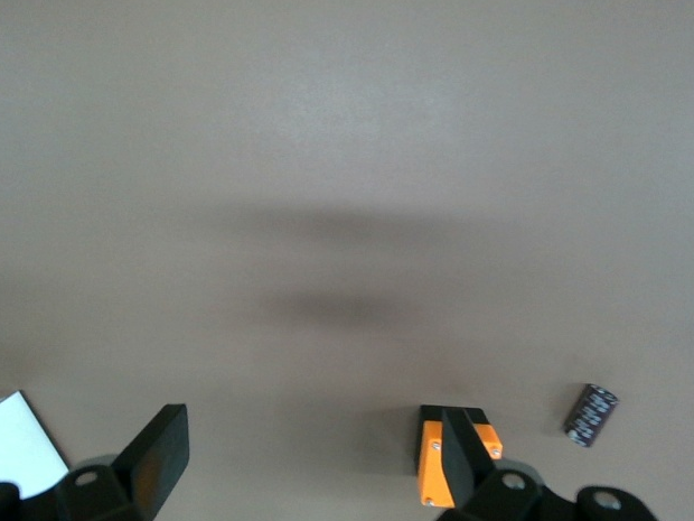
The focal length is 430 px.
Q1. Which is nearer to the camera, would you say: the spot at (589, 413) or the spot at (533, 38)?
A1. The spot at (533, 38).

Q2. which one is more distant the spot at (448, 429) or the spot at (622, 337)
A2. The spot at (622, 337).

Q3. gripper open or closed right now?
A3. open

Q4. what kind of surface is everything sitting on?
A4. a plain, smooth grey surface

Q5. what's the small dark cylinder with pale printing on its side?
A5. It looks like an electrolytic capacitor.

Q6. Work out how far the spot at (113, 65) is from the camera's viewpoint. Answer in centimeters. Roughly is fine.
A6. Roughly 41 centimeters.

